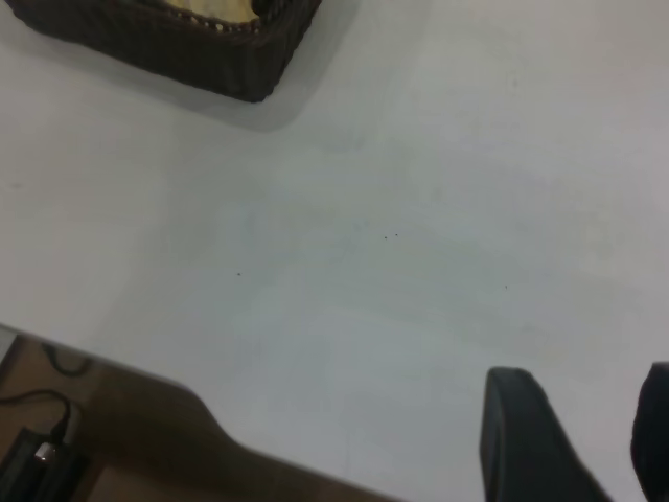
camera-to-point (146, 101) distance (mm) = 533
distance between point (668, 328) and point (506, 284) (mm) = 112
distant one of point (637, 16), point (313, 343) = point (637, 16)
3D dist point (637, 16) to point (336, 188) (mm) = 322
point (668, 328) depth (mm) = 443
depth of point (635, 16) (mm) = 570
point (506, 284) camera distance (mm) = 458
